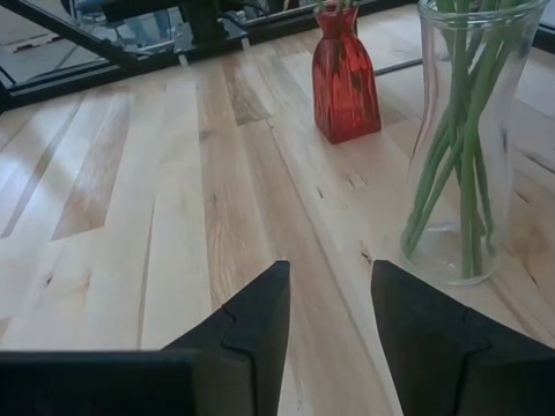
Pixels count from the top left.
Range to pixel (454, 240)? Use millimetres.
234
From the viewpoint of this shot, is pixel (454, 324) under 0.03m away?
No
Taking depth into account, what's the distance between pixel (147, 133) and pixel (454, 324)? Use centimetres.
44.3
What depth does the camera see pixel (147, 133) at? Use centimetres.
45.3
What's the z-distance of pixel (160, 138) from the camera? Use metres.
0.438
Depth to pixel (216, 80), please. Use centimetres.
54.6
